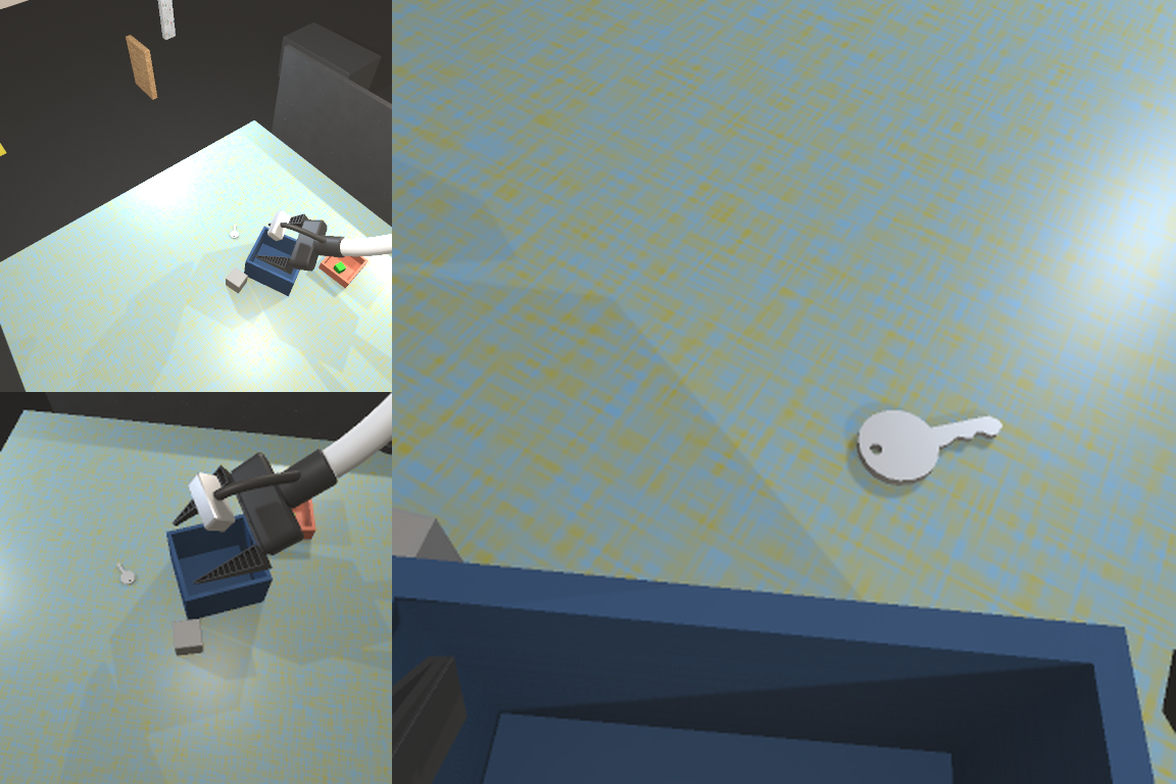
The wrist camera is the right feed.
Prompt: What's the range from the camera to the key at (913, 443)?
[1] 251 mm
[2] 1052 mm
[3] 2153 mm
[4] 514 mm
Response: [1]

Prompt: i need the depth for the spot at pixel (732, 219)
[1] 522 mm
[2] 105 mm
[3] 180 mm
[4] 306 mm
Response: [4]

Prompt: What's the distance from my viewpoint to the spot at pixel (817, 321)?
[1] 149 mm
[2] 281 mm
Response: [2]

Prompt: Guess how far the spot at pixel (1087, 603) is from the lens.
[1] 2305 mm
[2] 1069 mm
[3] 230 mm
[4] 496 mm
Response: [3]

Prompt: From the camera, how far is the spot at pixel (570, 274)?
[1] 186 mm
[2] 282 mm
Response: [2]

